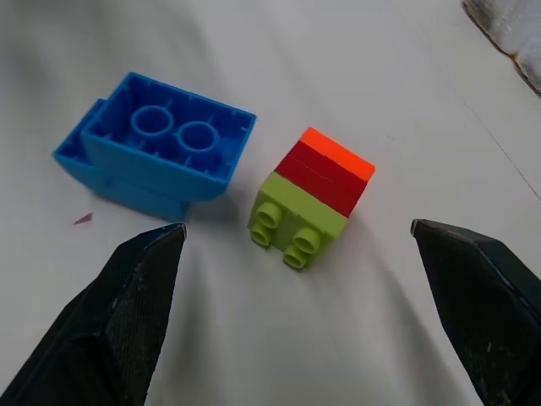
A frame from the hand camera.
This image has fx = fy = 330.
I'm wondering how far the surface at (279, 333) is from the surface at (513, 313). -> approximately 77 mm
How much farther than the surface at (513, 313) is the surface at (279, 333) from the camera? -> approximately 59 mm
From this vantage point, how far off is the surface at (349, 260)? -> approximately 141 mm
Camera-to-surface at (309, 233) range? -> approximately 113 mm
